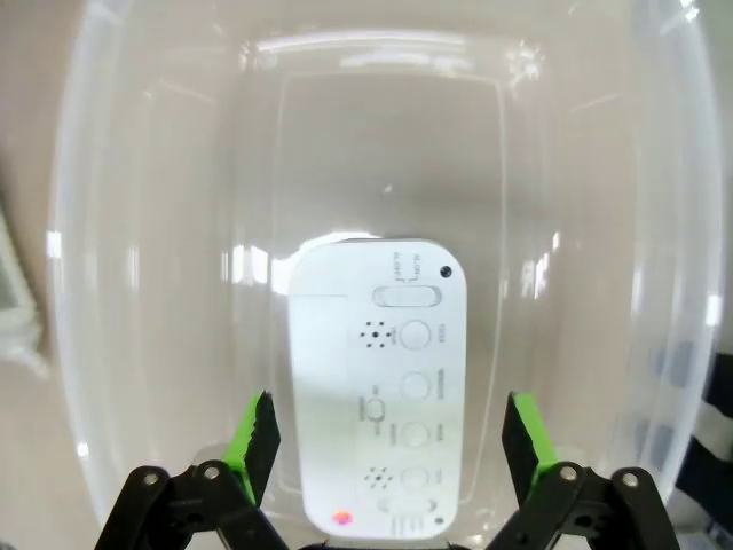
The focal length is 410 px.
camera-to-unwrapped white clock at (379,384) distance: 16cm.
depth of point (275,201): 21cm.
point (138,364) minus point (368,327) depth: 7cm.
